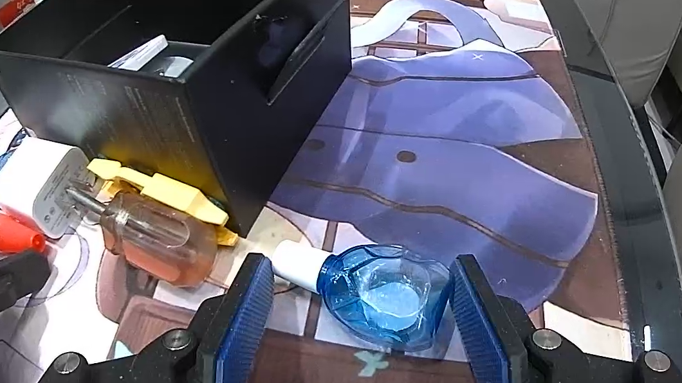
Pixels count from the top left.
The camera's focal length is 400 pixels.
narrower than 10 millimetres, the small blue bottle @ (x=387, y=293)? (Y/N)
N.
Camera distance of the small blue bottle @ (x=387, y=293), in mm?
About 105 millimetres.
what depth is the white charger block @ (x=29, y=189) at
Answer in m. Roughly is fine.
About 0.13 metres.
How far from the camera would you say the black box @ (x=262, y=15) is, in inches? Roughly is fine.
About 5 inches.
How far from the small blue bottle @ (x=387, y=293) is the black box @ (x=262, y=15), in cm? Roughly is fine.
About 9 centimetres.
